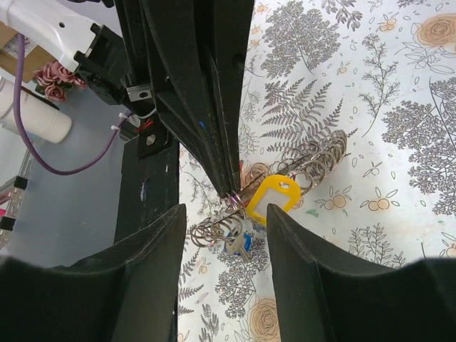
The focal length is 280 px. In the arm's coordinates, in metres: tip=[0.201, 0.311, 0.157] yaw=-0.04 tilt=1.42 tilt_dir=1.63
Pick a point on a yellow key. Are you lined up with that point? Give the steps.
Yellow key: at (279, 190)
Spot straight below the gripper: (309, 261)
Gap right in the picture ≈ 0.026 m (measured parallel to the ground, though from here the point appears left of the landing spot)
Gap up in the picture ≈ 0.011 m
Picture right, in the arm's axes = (cos(yaw), sin(yaw)) = (cos(-0.04), sin(-0.04)) = (0.999, -0.040)
Picture up, in the arm's axes = (-sin(yaw), cos(yaw)) = (0.040, 0.999)
Move = gap right × picture right + gap up × picture up = 0.026 × (0.999, -0.040) + 0.011 × (0.040, 0.999) = (0.026, 0.010) m
New position = tip + move = (0.201, 0.311) + (0.026, 0.010) = (0.227, 0.321) m
Distance to move = √(0.026² + 0.010²) = 0.028 m
Lined up (within 0.02 m)? 0.028 ≥ 0.02, so no
